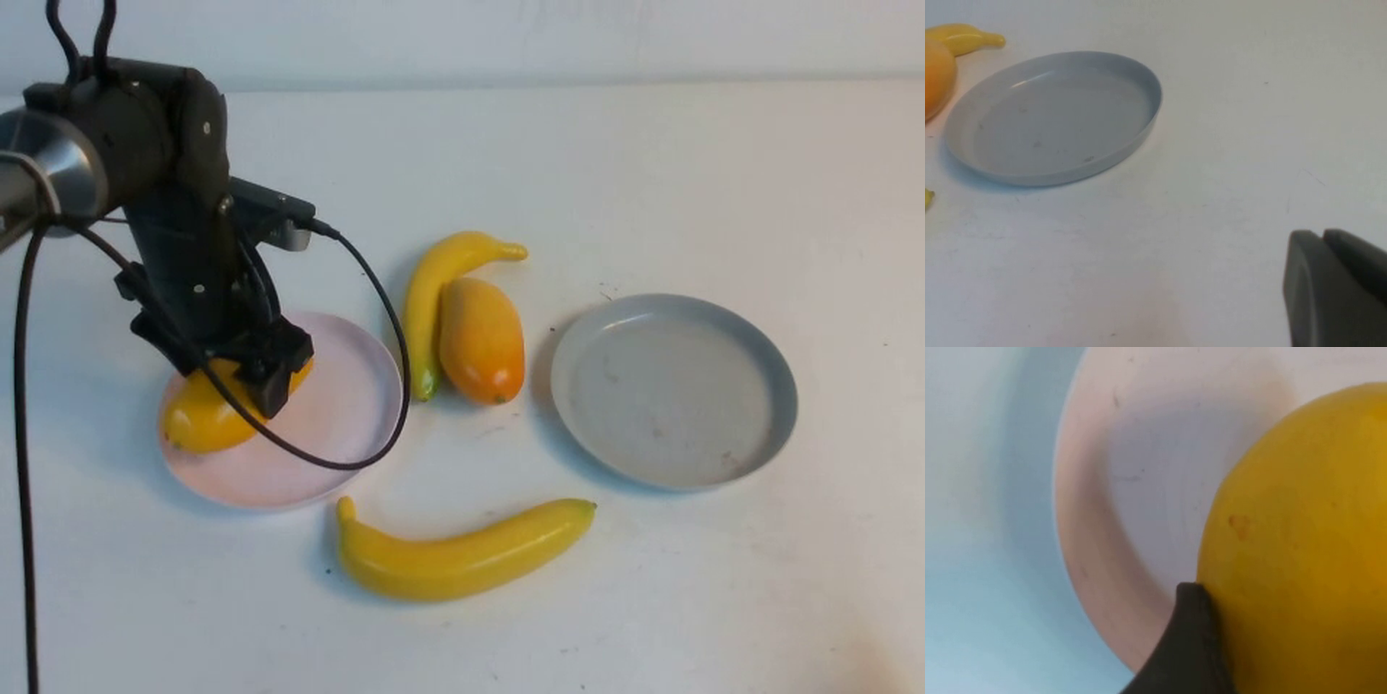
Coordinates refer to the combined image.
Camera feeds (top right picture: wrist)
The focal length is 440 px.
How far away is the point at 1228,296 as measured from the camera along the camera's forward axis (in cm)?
25.0

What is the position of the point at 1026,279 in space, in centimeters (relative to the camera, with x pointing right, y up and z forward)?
(-7.9, -6.0, 27.2)

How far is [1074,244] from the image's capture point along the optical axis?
0.29m

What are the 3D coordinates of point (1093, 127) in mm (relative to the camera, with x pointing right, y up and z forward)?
(-53, 48, 378)

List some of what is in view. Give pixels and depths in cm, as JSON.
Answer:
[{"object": "grey-blue plate", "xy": [1055, 116], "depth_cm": 39.6}]

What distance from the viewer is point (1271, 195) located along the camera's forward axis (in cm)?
30.4

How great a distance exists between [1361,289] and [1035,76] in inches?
16.17

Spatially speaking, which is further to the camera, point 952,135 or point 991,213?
point 952,135

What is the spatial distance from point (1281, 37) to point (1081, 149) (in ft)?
0.86

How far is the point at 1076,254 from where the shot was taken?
0.28 metres

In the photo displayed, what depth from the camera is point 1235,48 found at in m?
0.47

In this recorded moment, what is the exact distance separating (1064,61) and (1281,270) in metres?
0.30

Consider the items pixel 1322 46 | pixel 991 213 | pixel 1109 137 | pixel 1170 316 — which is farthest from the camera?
pixel 1322 46

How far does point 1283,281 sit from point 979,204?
22.0cm

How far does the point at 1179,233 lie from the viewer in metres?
0.29

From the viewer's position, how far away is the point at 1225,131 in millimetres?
363

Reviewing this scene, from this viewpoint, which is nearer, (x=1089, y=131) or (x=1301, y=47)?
(x=1089, y=131)

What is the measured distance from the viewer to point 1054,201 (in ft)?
1.05
